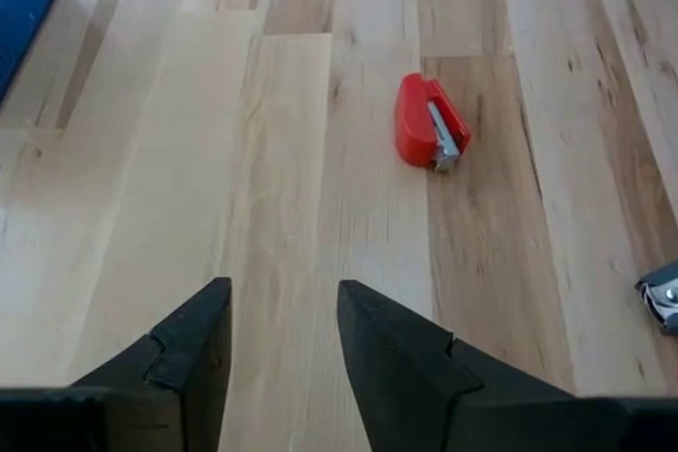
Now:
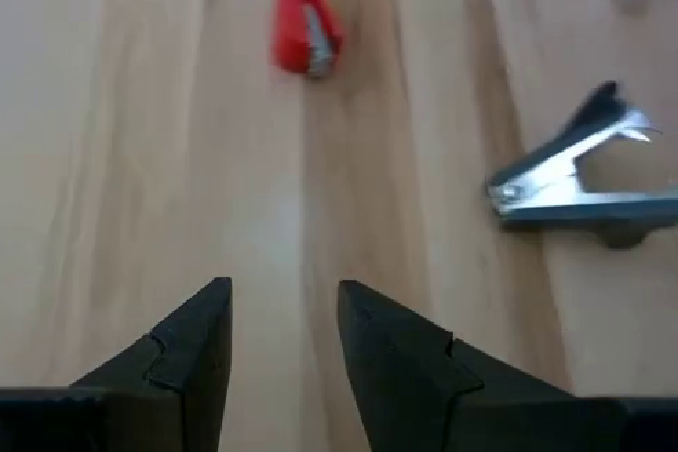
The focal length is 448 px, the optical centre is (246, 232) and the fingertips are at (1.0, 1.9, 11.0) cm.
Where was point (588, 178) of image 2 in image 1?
out of view
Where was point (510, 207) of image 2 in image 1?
[673, 311]
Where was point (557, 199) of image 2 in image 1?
out of view
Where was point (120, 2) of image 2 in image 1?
[254, 102]
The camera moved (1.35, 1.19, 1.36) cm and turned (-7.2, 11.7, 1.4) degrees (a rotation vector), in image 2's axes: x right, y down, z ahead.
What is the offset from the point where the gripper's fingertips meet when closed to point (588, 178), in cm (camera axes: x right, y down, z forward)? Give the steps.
Same point in image 1: out of view, so can't triangulate
Depth by eye: about 17.4 cm
Right of the camera: about 13.5 cm
Down from the camera: about -2.1 cm
Offset = (right, down, depth) - fingertips = (13.5, -2.1, 17.4) - (1.0, 1.9, 11.0) = (12.5, -4.0, 6.4) cm
Between the fingers? no
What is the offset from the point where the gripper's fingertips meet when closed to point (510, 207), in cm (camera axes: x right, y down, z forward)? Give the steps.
Same point in image 1: (673, 311)
Lens distortion: small
With the camera's turn undone = (673, 311) rotated by (7.2, -11.7, -1.4) degrees = (522, 239)
Disparity in y = 239 - 207 = 32 px
Pixels from centre = 239 - 232 = 7 px
Depth = (focal length * move down - pixels from centre * move ahead) / disparity = (448 * 1.19 - 7 * 1.36) / 32 = (533.12 - 9.52) / 32 = 523.6 / 32 = 16.4 cm
Right of the camera = (x - centre x) * depth / focal length = (510 - 246) * 16.4 / 448 = 9.7 cm
Down from the camera = (y - centre y) * depth / focal length = (207 - 232) * 16.4 / 448 = -0.9 cm
Offset = (right, down, depth) - fingertips = (9.7, -0.9, 16.4) - (1.0, 1.9, 11.0) = (8.7, -2.8, 5.4) cm
Between the fingers? no
